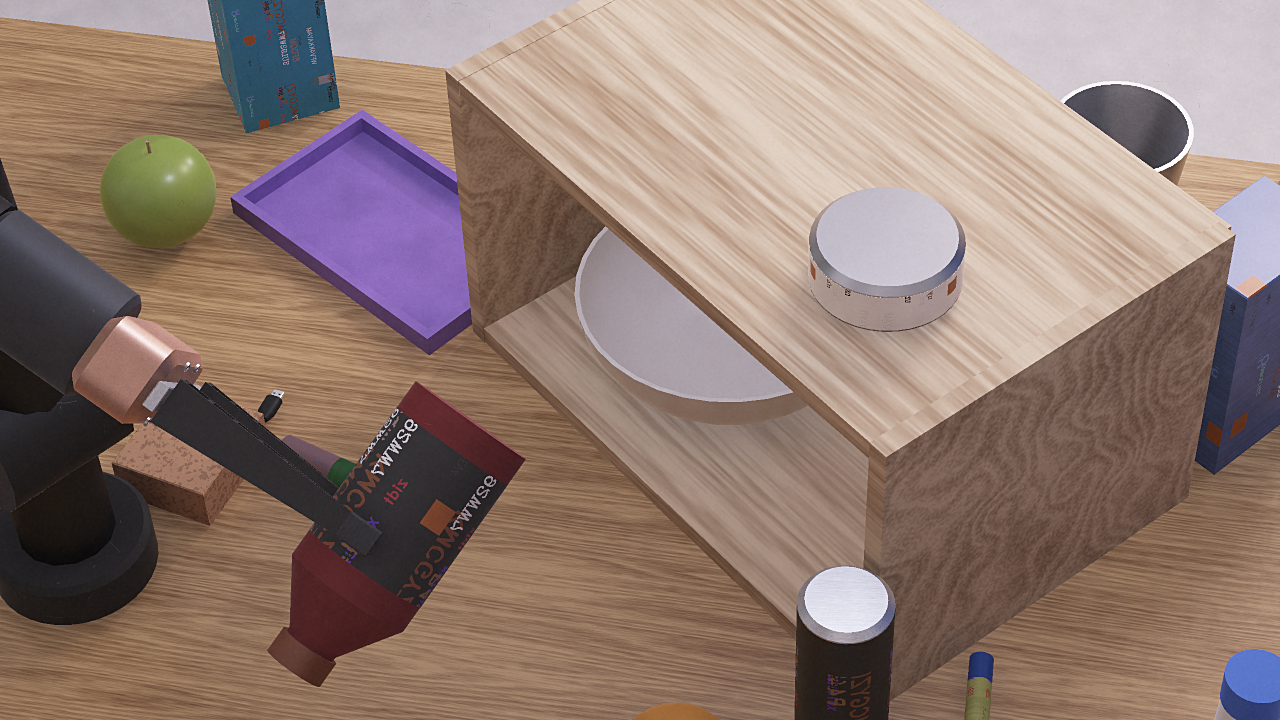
Of the battery seen at (979,686) and the tray seen at (371,226), the one farther from the camera is the tray.
The bottle seen at (419,523) lies at roughly 1.24 m from the camera.
In camera coordinates, the spot at (475,308) has a depth of 1.77 m.
The camera is separated from the spot at (497,428) by 1.74 m.
Out of the spot at (394,560) and the plug seen at (271,404), the one further from the camera is the plug seen at (271,404).
From the viewpoint of this photo, the spot at (515,439) is 1.73 m away.
Looking through the camera, the spot at (655,315) is about 1.77 m away.
